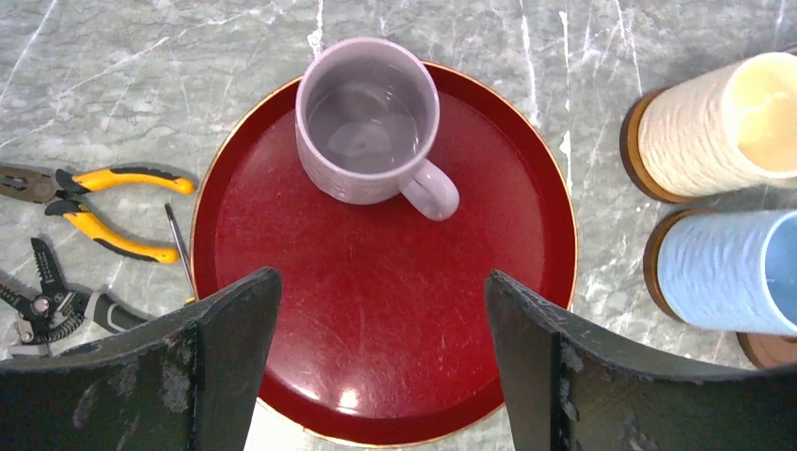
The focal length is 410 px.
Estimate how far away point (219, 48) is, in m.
0.33
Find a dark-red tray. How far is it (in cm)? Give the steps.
Position in the image: (376, 311)
Endpoints: (196, 285), (575, 231)
Apparent size = sqrt((575 - 196)^2 + (285 - 231)^2) = 383 px
True size: about 30.1 cm
Depth = focal length * true size / apparent size = 410 * 30.1 / 383 = 32.2 cm
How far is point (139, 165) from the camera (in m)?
0.31
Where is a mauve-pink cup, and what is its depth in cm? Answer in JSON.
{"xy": [369, 121], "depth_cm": 33.6}
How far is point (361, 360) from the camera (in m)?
0.33
